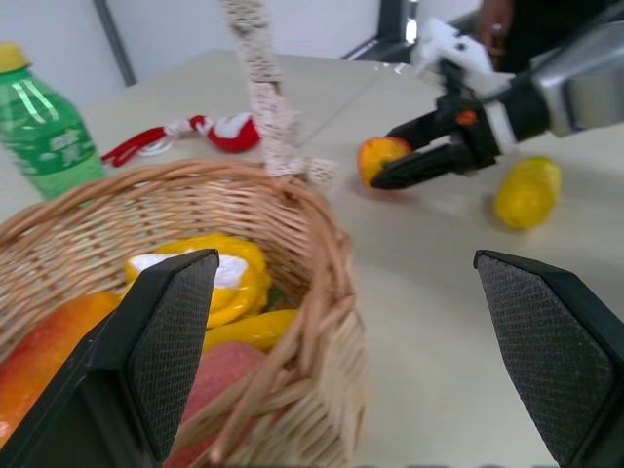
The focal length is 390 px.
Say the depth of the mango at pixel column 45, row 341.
About 199 mm
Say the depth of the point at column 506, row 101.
About 259 mm
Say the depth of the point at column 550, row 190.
About 295 mm
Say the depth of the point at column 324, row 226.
About 173 mm
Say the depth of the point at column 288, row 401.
About 114 mm
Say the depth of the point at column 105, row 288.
About 253 mm
